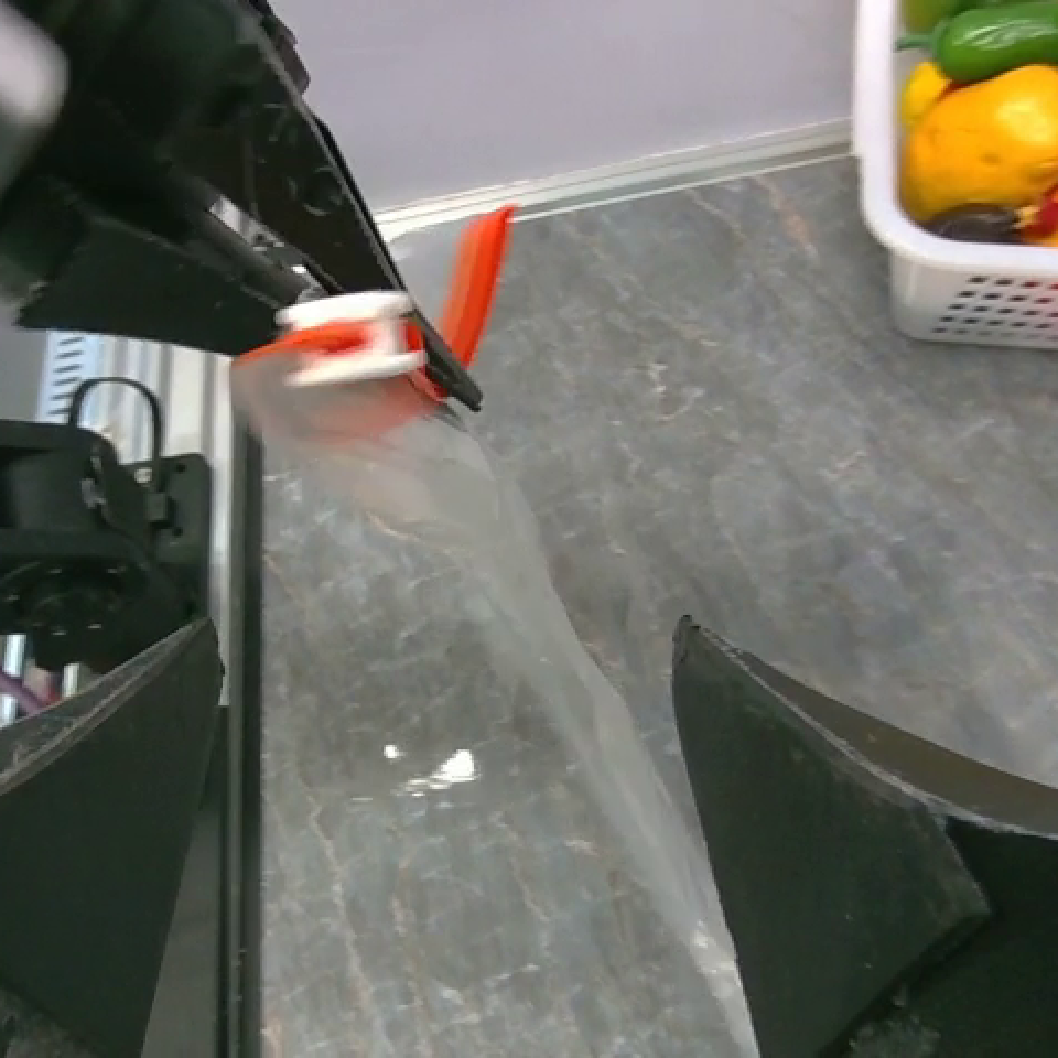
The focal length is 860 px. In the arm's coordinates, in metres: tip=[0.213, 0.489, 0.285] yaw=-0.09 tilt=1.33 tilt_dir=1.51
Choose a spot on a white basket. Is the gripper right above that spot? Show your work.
White basket: at (957, 292)
Where the gripper would land: (540, 838)
Offset right in the picture ≈ 0.206 m
Offset up in the picture ≈ 0.219 m
Picture right, in the arm's axes = (cos(yaw), sin(yaw)) = (cos(-0.09), sin(-0.09)) = (0.996, -0.090)
Picture up, in the arm's axes = (-sin(yaw), cos(yaw)) = (0.090, 0.996)
Move = offset right × picture right + offset up × picture up = 0.206 × (0.996, -0.090) + 0.219 × (0.090, 0.996) = (0.225, 0.200) m
Goal = tip + move = (0.213, 0.489) + (0.225, 0.200) = (0.438, 0.689) m
Length of the move = √(0.225² + 0.200²) = 0.301 m
Lined up (within 0.02 m)? 0.301 ≥ 0.02, so no
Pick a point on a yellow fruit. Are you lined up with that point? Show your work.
Yellow fruit: at (1001, 137)
Where the gripper would land: (540, 838)
Offset right in the picture ≈ 0.234 m
Offset up in the picture ≈ 0.286 m
Picture right, in the arm's axes = (cos(yaw), sin(yaw)) = (cos(-0.09), sin(-0.09)) = (0.996, -0.090)
Picture up, in the arm's axes = (-sin(yaw), cos(yaw)) = (0.090, 0.996)
Move = offset right × picture right + offset up × picture up = 0.234 × (0.996, -0.090) + 0.286 × (0.090, 0.996) = (0.259, 0.264) m
Goal = tip + move = (0.213, 0.489) + (0.259, 0.264) = (0.472, 0.753) m
Length of the move = √(0.259² + 0.264²) = 0.370 m
Lined up (within 0.02 m)? 0.370 ≥ 0.02, so no
